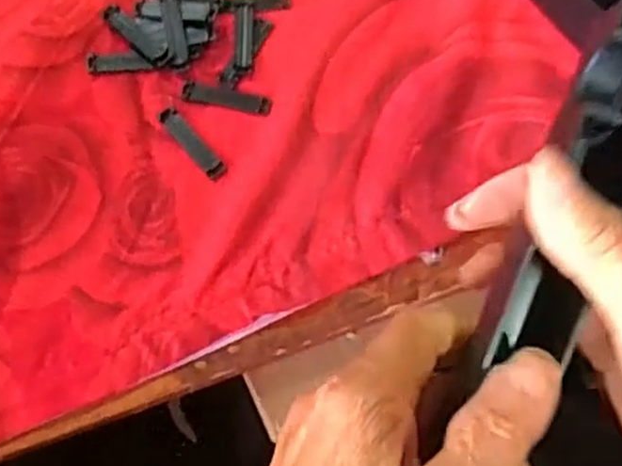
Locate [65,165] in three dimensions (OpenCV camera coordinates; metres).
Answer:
(-0.122, -0.034, 0.361)

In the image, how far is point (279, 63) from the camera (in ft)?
1.27

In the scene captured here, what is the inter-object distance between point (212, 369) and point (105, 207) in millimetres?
96

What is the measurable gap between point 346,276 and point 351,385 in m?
0.13

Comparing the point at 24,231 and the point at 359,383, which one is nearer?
the point at 359,383

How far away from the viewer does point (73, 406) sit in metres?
0.32

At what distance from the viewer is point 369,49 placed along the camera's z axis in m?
0.39

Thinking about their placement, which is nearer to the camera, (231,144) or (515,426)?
(515,426)

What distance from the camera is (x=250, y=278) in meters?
0.35

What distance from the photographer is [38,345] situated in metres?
0.33

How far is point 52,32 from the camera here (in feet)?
1.26

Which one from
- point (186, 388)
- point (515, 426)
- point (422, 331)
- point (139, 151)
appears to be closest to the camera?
point (515, 426)

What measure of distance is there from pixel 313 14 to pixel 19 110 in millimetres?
161

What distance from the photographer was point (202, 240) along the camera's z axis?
0.35 meters

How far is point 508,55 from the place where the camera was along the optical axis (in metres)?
0.40

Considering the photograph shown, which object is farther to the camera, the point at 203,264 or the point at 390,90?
the point at 390,90

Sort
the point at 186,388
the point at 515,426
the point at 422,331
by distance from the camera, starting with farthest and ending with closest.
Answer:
the point at 186,388
the point at 422,331
the point at 515,426

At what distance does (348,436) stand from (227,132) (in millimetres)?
202

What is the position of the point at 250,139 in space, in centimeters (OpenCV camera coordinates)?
(-3.1, -4.7, 37.2)

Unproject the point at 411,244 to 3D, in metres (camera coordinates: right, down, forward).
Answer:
(0.048, 0.006, 0.359)

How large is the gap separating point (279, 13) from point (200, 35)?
44mm

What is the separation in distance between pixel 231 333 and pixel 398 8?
0.20 meters

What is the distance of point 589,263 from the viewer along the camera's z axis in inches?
8.76
